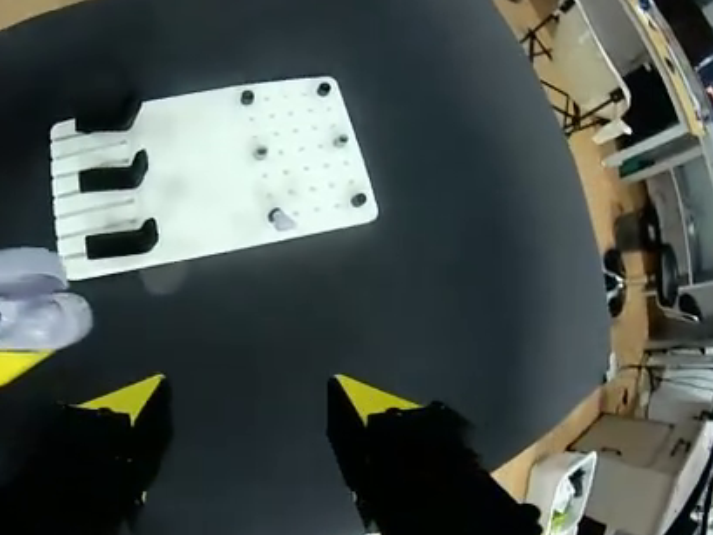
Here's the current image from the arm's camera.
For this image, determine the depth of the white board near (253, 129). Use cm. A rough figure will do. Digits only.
32
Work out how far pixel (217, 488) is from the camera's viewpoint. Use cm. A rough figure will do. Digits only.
28
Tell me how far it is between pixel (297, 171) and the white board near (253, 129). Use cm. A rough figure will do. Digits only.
6
